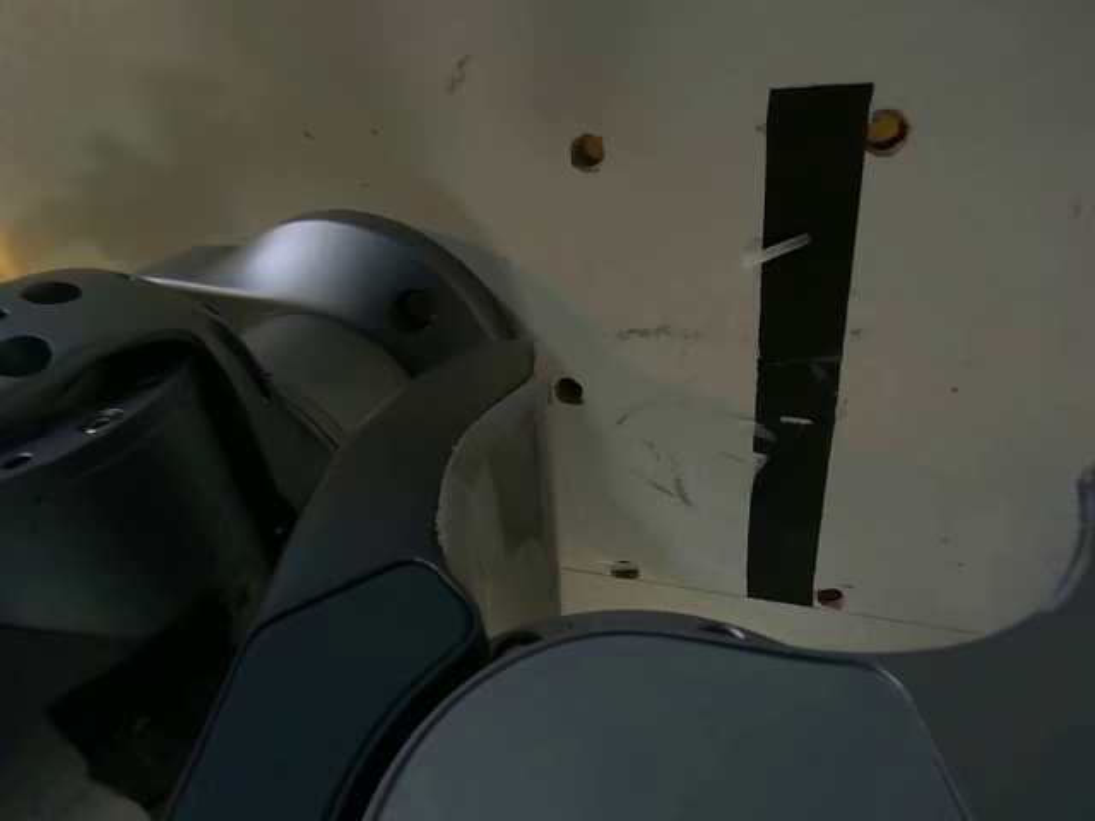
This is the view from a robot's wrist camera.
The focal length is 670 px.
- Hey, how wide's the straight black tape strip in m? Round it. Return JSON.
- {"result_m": 0.02}
